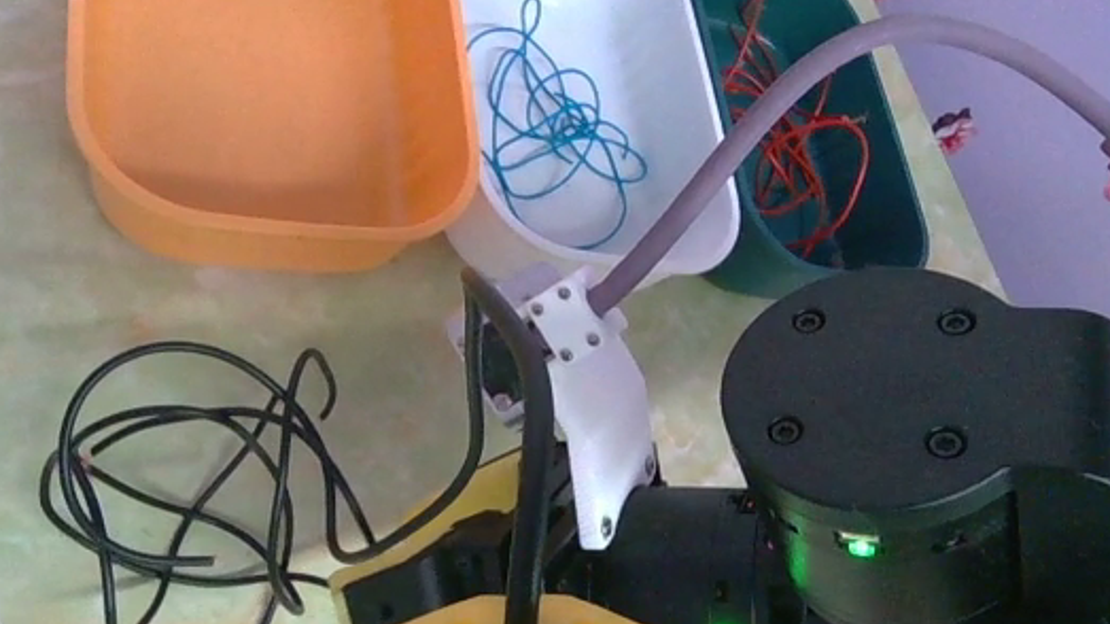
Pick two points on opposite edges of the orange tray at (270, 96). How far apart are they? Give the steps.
Physical size ≈ 16.6 cm
Opposite edges: (68, 45), (463, 45)
Apparent size = 463 − 68 = 395 px
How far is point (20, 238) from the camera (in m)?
0.33
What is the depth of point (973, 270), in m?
0.68
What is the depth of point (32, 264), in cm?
33.0
